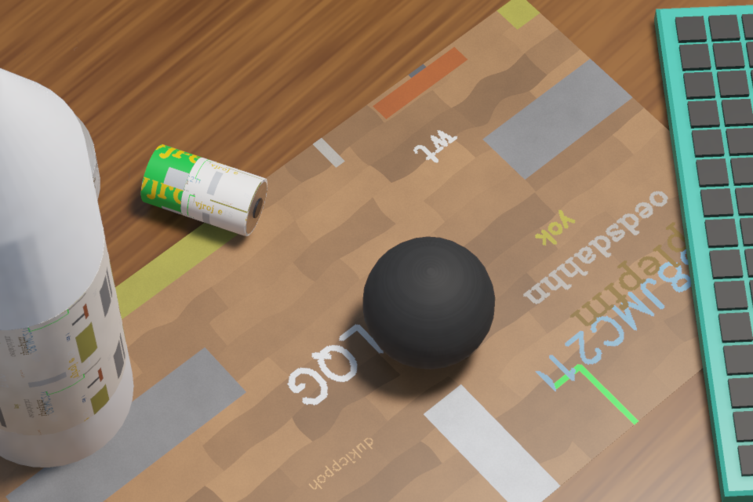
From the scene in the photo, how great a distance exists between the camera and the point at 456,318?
3.712 ft

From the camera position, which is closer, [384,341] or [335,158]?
[384,341]

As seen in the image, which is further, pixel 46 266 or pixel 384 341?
pixel 384 341

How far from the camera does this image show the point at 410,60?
1.28 metres

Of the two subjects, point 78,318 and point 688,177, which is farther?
point 688,177

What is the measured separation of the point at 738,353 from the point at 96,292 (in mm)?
345

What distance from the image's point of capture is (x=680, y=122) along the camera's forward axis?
48.90 inches

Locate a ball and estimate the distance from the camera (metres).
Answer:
(428, 303), 1.128 metres

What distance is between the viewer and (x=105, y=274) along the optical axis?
3.447 ft

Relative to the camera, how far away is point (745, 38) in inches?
49.89

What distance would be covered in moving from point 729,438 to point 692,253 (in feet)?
0.36

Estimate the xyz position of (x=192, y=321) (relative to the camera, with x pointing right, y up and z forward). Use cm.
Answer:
(-9.8, -3.8, 119.5)

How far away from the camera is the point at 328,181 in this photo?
4.062 feet

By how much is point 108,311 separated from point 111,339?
0.02 m

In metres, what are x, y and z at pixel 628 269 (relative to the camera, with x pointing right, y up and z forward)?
(0.136, -0.010, 1.212)

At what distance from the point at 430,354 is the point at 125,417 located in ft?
0.54

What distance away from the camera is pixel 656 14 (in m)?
1.28

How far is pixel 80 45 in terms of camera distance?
50.46 inches
